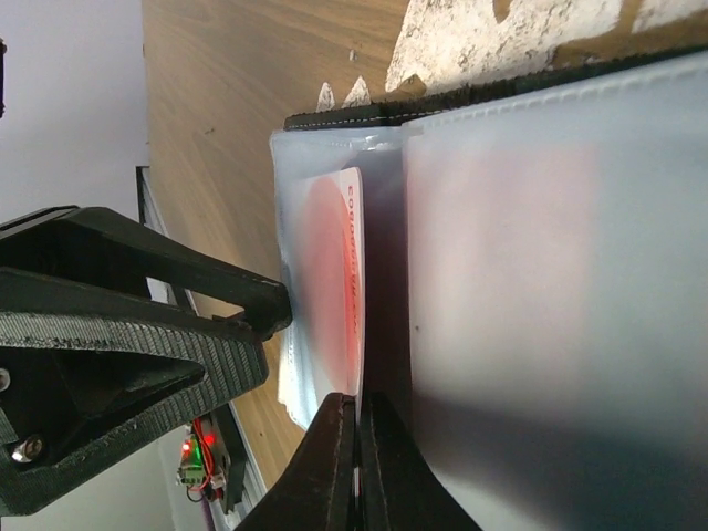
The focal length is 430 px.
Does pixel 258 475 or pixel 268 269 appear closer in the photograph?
pixel 268 269

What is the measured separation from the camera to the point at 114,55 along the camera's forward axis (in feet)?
1.420

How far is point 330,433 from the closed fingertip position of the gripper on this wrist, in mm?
24

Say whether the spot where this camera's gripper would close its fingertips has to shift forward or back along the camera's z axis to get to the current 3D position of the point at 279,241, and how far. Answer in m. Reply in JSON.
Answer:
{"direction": "forward", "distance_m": 0.040}

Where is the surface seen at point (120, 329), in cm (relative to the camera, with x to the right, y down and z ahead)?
(-5.4, 1.4, 9.9)

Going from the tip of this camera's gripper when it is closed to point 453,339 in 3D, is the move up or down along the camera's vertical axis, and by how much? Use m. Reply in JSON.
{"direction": "up", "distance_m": 0.020}

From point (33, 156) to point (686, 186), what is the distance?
0.572 metres

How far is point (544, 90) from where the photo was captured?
0.061 metres

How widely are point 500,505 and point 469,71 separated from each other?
0.076 metres

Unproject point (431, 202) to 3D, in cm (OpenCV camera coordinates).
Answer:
(1.4, -1.1, 7.7)

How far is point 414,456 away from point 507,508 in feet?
0.068

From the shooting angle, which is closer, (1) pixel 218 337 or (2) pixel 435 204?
(2) pixel 435 204

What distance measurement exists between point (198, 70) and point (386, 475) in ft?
0.813

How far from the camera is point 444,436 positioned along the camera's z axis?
0.269ft

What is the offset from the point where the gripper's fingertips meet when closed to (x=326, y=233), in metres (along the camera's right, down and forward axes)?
(-0.007, -0.041, 0.009)

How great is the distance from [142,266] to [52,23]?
16.12 inches

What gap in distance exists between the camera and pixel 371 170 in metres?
0.092

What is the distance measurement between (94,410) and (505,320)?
0.384ft

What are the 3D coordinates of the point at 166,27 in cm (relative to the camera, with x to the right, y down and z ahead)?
(-13.5, -17.1, 30.6)

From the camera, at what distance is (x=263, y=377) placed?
11.0 cm

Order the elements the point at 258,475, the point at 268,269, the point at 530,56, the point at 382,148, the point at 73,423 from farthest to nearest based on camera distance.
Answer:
the point at 258,475 → the point at 268,269 → the point at 73,423 → the point at 382,148 → the point at 530,56

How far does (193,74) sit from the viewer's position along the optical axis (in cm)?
25.3

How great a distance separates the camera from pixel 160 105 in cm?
36.4

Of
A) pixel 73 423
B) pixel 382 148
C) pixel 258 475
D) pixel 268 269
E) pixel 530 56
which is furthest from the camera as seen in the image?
pixel 258 475

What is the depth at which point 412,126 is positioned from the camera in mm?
81

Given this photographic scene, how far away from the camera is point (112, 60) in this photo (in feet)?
1.425

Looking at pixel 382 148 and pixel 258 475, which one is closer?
pixel 382 148
